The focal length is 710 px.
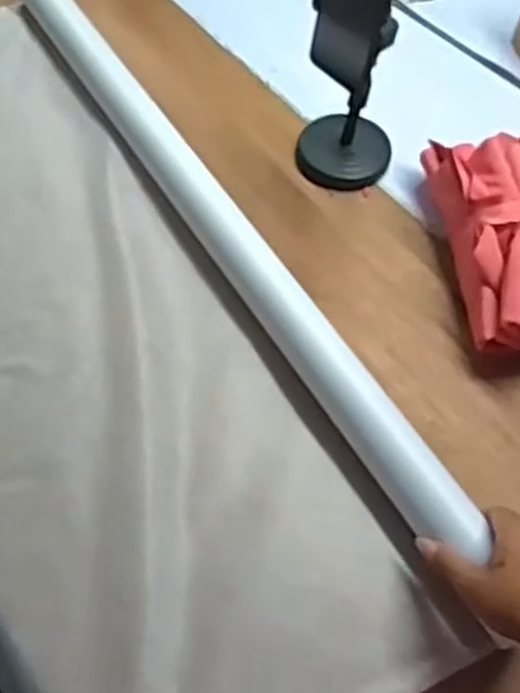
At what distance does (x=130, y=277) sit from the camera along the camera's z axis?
762mm

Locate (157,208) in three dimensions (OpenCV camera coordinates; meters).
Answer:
(-0.119, -0.153, 0.804)

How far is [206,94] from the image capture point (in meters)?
0.935

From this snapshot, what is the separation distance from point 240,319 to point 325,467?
0.175 meters

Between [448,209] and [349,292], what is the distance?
135mm

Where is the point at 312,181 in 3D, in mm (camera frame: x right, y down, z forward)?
(54, -191, 869)

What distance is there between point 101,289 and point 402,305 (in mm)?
318

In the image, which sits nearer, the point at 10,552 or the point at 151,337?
the point at 10,552

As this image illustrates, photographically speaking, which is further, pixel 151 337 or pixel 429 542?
pixel 151 337

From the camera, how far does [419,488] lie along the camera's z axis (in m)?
0.640

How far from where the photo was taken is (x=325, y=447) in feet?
2.274

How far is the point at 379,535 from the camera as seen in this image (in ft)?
2.138

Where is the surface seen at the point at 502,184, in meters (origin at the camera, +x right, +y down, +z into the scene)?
(0.232, -0.157, 0.765)

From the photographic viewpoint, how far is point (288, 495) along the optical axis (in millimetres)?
658

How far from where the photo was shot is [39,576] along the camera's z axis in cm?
58.9

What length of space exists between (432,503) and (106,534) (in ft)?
0.929

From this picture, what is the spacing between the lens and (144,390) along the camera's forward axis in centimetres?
69.2

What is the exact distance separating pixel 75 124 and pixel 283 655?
0.645 metres

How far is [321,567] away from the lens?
0.627 m

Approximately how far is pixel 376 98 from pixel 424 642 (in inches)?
24.68
